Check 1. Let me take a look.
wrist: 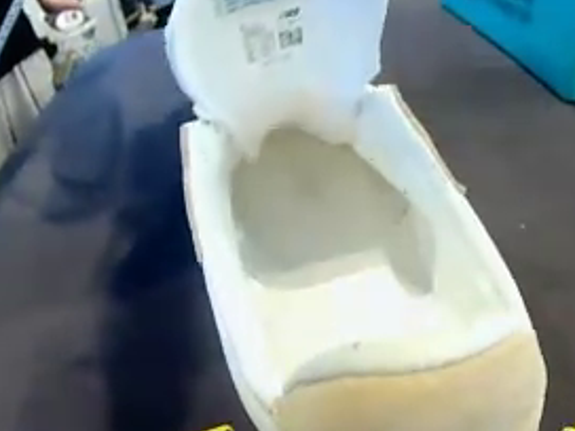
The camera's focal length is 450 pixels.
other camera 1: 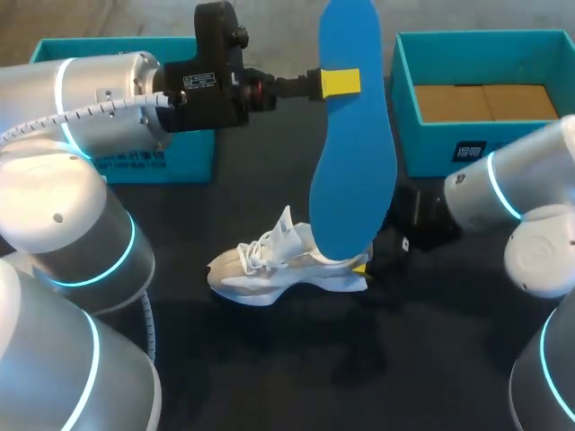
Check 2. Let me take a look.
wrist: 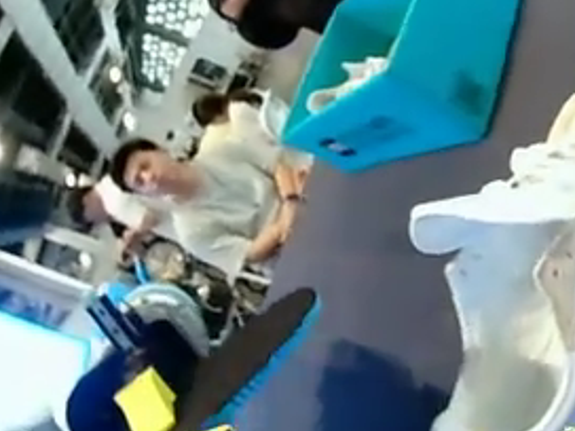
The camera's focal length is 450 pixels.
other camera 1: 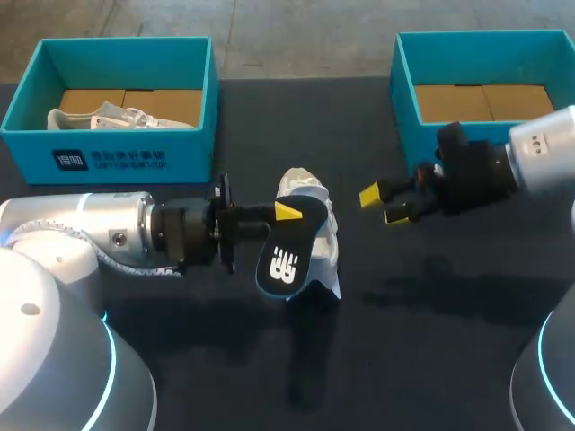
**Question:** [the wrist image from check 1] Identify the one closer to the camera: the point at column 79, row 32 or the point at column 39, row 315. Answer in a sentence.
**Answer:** The point at column 39, row 315 is closest.

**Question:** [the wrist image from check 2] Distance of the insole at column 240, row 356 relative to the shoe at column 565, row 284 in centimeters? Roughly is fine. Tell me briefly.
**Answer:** Roughly 17cm.

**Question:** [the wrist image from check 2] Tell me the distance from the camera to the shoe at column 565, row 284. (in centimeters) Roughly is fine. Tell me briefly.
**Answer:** About 19cm from the camera.

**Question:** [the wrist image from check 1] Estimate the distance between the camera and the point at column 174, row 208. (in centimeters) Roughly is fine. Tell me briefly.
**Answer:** Roughly 32cm.

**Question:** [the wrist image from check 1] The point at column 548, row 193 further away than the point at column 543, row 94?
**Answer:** no

